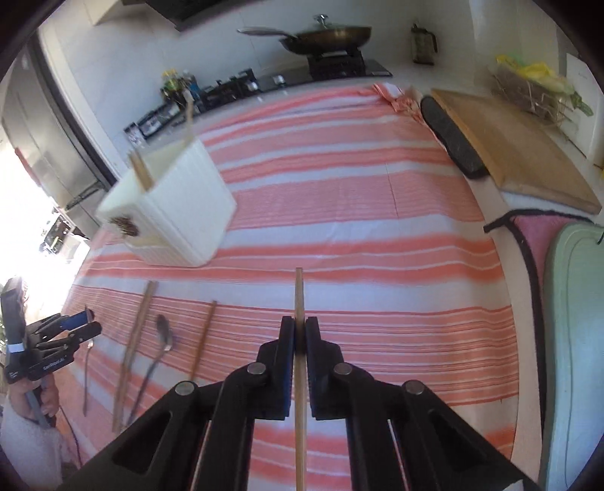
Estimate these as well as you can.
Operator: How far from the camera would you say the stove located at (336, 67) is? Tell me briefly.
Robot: Its depth is about 21.1 inches.
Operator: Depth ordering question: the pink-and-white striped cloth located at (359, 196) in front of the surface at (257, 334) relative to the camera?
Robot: no
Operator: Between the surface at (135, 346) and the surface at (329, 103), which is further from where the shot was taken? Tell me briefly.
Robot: The surface at (329, 103) is further away.
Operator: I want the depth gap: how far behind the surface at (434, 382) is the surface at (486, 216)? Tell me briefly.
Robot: The surface at (486, 216) is farther by 2.0 inches.
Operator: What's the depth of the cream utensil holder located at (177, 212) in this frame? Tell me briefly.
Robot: Approximately 8.6 inches.
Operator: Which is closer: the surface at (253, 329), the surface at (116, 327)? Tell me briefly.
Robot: Going with the surface at (253, 329).
